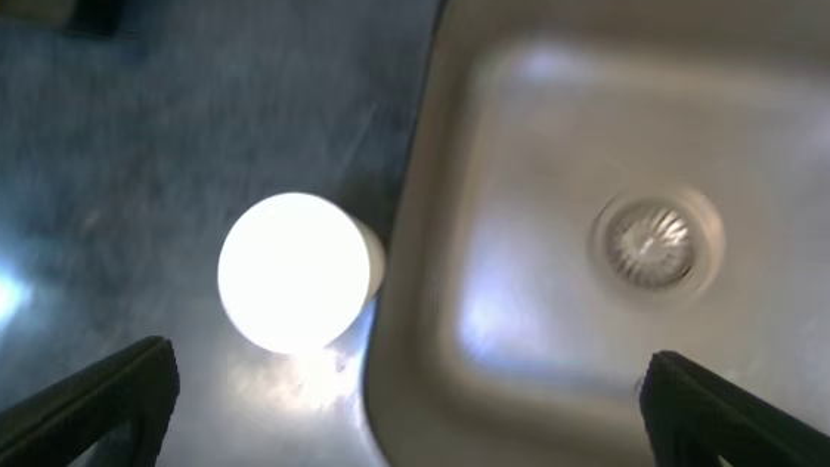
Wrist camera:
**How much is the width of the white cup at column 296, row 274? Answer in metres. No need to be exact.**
0.07 m

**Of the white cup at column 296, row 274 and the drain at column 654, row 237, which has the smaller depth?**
the white cup

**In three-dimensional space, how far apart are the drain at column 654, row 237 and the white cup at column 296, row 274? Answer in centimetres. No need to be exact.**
21 cm

